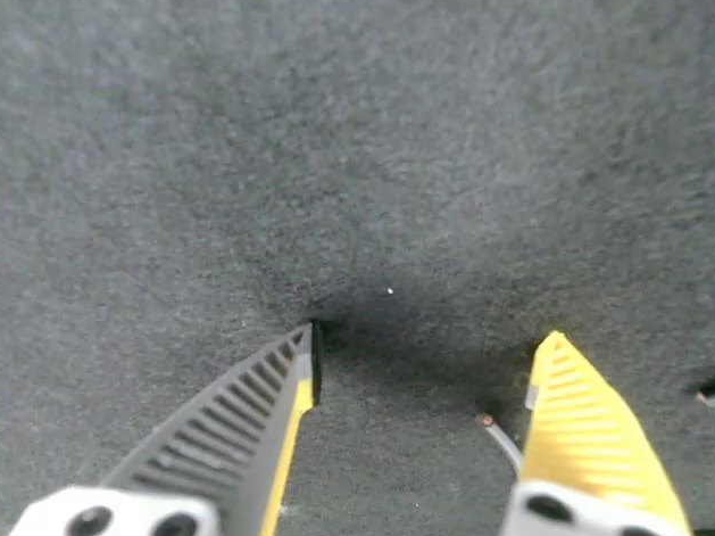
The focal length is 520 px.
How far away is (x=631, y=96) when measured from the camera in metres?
0.141

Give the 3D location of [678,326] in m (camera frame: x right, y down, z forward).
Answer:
(0.115, 0.021, 0.190)

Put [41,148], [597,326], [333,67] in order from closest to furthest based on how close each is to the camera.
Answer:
1. [333,67]
2. [41,148]
3. [597,326]

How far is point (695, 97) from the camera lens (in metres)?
0.140

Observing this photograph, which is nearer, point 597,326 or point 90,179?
point 90,179

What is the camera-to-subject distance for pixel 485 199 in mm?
164

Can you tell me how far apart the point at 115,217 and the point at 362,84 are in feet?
0.328

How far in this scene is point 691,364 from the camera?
20.2 cm

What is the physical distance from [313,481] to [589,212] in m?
0.203

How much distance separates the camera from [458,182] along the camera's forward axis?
161mm

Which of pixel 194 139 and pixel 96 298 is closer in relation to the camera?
pixel 194 139

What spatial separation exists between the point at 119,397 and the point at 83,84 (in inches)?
6.17

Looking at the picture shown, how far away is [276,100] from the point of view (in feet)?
0.490

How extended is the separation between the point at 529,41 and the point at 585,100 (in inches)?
0.93

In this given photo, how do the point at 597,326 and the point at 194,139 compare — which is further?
the point at 597,326

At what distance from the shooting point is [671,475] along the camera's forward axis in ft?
0.825

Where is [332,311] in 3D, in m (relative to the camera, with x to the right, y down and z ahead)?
(-0.010, 0.017, 0.201)

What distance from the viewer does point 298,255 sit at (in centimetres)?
18.5

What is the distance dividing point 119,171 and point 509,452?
0.200 m

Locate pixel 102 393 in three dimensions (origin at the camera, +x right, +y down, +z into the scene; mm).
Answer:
(-123, 60, 248)

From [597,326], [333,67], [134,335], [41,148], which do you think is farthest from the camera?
[134,335]

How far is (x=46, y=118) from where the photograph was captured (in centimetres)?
15.9

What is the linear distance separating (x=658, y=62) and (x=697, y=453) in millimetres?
187
